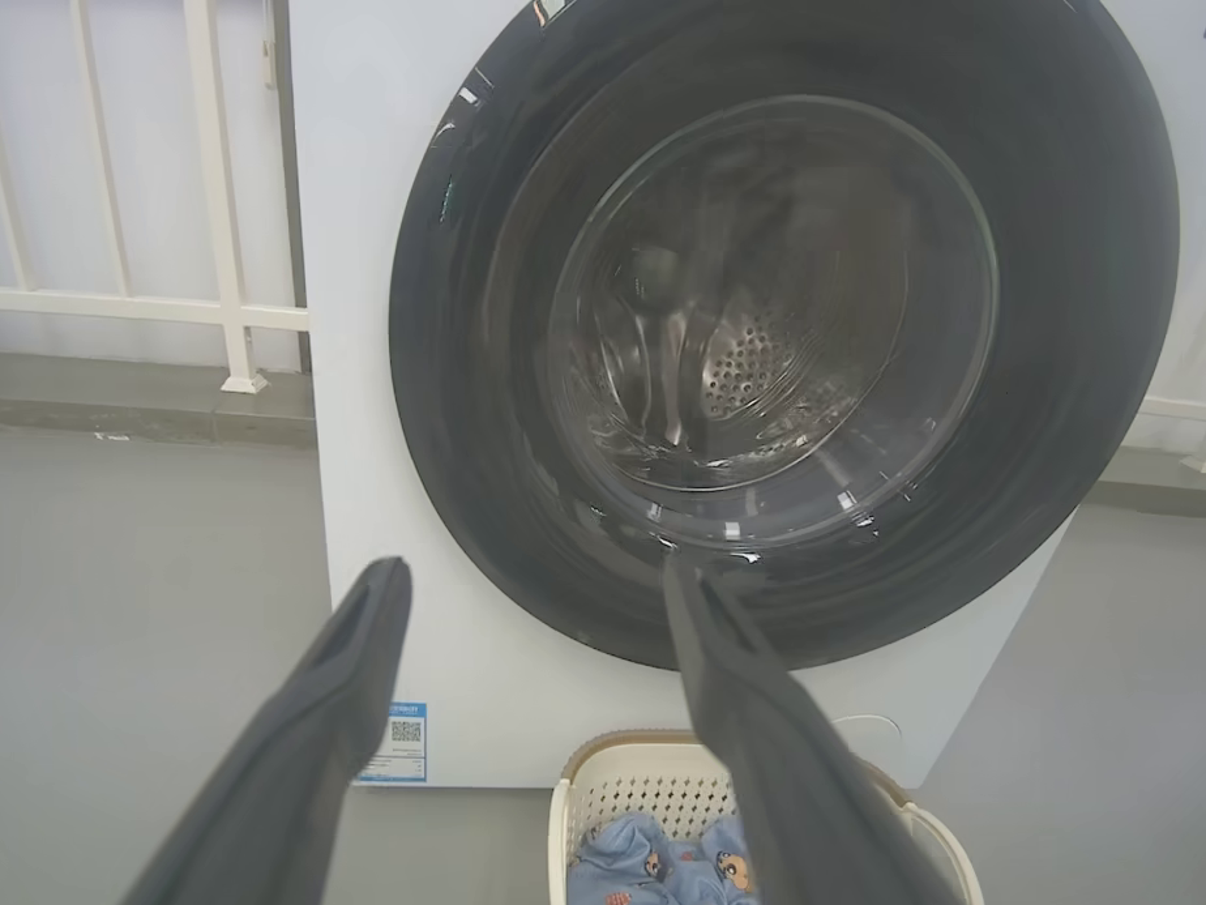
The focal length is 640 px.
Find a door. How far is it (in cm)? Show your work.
Pixel: (1078, 327)
Endpoints: (389, 333), (1164, 333)
Size in the image = 1164 - 389 = 775 px
Physical size ≈ 47.4 cm
Depth = focal length * physical size / size in the image = 640 * 47.4 / 775 = 39.1 cm
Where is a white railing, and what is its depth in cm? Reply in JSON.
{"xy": [8, 302], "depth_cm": 119.6}
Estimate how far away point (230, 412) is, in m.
1.258
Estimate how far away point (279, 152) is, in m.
1.133
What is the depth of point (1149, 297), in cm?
37.0
